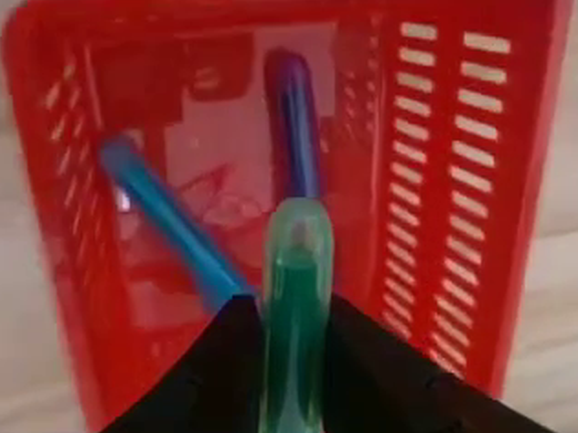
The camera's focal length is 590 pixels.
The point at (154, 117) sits 16 centimetres from the camera.
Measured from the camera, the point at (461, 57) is 15 centimetres away.
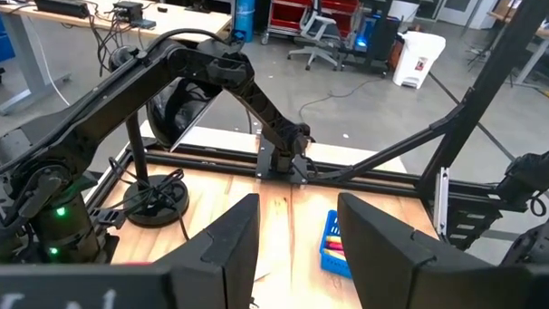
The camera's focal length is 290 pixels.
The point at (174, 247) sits 53 centimetres from the camera.
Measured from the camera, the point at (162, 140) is 43 centimetres away.
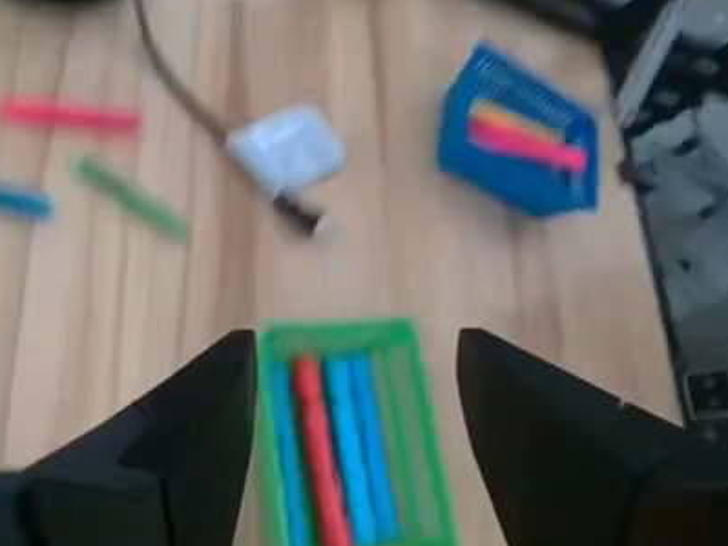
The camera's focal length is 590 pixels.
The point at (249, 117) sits 44 centimetres from the camera.
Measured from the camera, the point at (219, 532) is 8 centimetres away.
